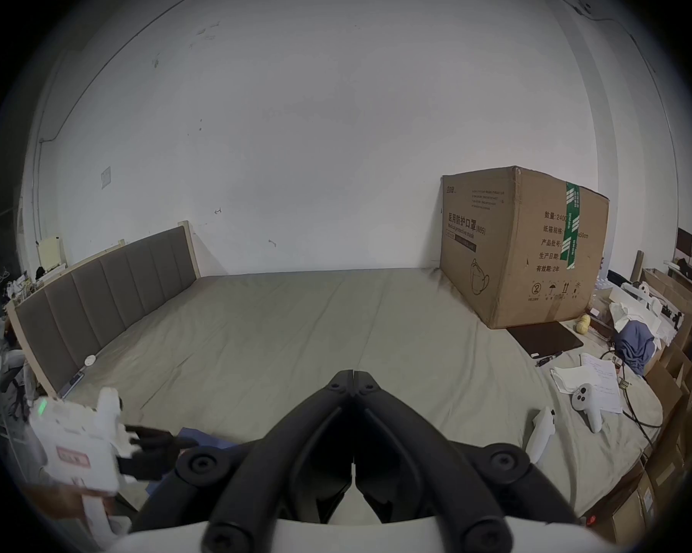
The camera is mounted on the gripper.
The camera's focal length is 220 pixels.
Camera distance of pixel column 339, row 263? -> Depth: 1192 mm.
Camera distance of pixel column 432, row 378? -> Depth: 441 mm.
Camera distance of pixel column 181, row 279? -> Depth: 1079 mm.
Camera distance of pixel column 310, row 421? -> Depth: 67 mm.
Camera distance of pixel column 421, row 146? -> Depth: 929 mm.
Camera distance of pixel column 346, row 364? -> Depth: 509 mm.
